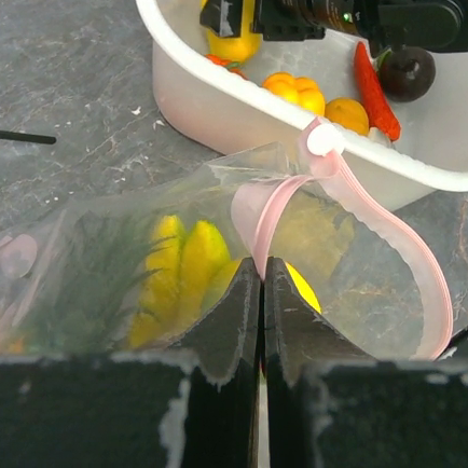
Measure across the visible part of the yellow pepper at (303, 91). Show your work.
True size ≈ 5.6 cm
Edges: (269, 76), (324, 101)
Apparent size = √((324 − 269)² + (101 − 76)²) = 60 px
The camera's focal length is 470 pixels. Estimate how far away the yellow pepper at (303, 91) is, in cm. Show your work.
Depth = focal length × true size / apparent size = 470 × 5.6 / 60 = 43.9 cm
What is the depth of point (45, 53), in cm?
45.6
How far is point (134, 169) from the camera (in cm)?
44.0
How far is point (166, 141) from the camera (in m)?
0.46
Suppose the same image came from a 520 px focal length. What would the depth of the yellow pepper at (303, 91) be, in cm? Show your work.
Depth = focal length × true size / apparent size = 520 × 5.6 / 60 = 48.5 cm
